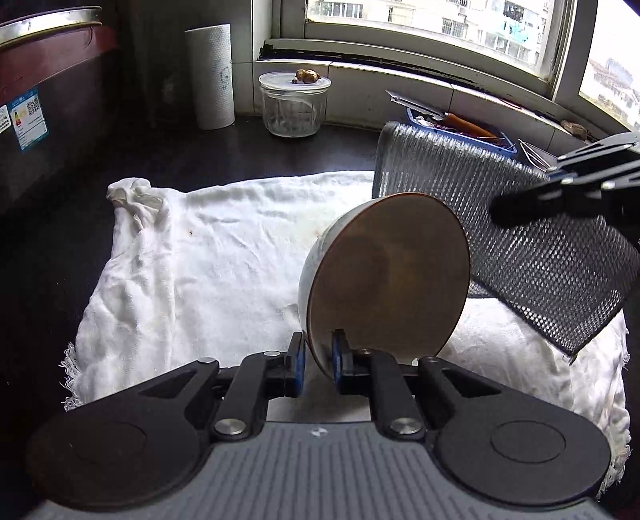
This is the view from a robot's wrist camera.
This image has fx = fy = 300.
### Which is nearest the camera out of the spot at pixel [285, 232] and the spot at pixel [536, 243]?
spot at pixel [536, 243]

### Which is nearest the camera out of the spot at pixel [334, 152] and the spot at pixel [306, 216]?
spot at pixel [306, 216]

### Which is nearest the camera out of the spot at pixel [445, 265] and the spot at pixel [477, 329]?
spot at pixel [445, 265]

### More than 25 inches between the camera and the spot at pixel [536, 117]?
nope

